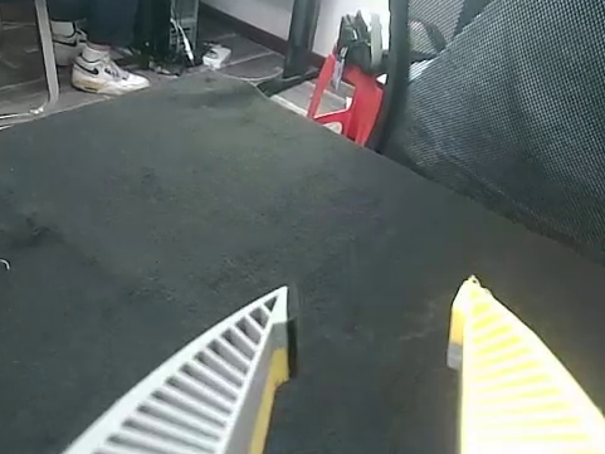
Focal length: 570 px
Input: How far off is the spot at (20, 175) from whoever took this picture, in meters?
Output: 0.44 m
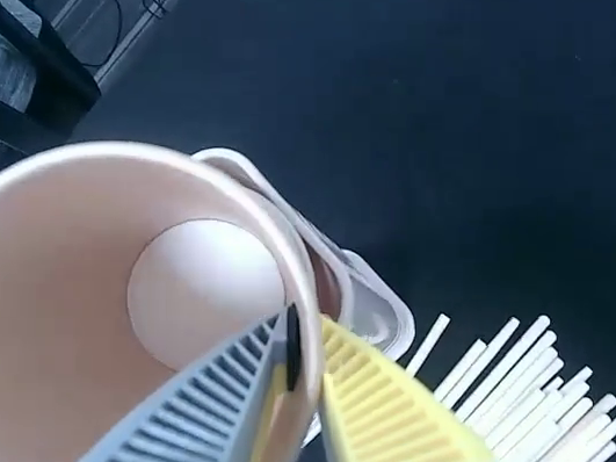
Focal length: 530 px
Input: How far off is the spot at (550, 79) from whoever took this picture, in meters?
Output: 0.29 m
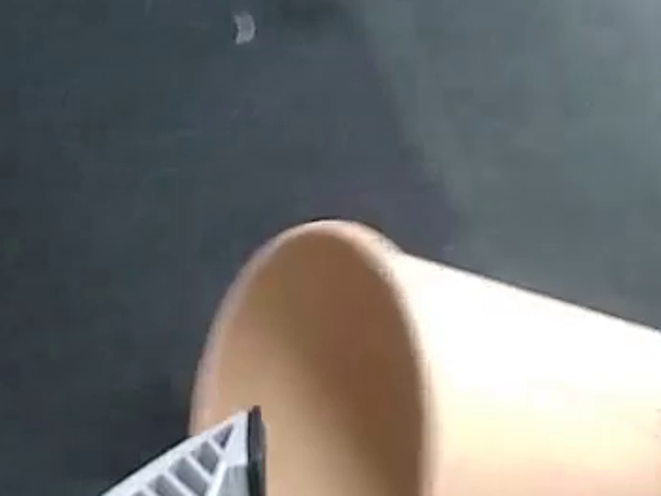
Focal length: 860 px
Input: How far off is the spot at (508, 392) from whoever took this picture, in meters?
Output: 0.13 m
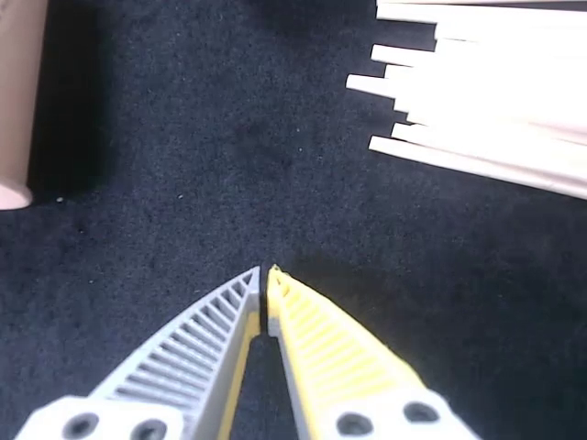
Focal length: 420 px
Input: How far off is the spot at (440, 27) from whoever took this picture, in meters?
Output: 0.14 m
